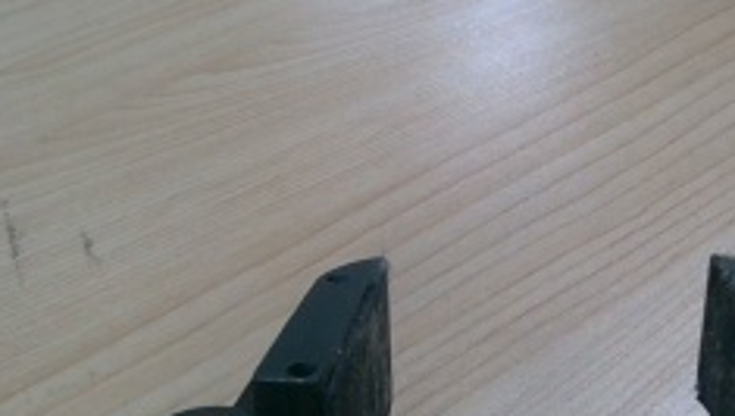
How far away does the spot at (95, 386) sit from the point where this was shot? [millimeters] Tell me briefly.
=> The depth of the spot at (95, 386) is 193 mm.
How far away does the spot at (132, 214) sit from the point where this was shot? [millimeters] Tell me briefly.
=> The depth of the spot at (132, 214) is 237 mm.
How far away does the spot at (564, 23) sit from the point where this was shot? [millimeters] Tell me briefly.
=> The depth of the spot at (564, 23) is 270 mm.
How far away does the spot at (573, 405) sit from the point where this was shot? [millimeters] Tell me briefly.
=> The depth of the spot at (573, 405) is 161 mm.
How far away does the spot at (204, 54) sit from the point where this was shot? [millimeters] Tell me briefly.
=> The depth of the spot at (204, 54) is 293 mm.
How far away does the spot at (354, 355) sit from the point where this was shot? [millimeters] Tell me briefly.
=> The depth of the spot at (354, 355) is 83 mm.
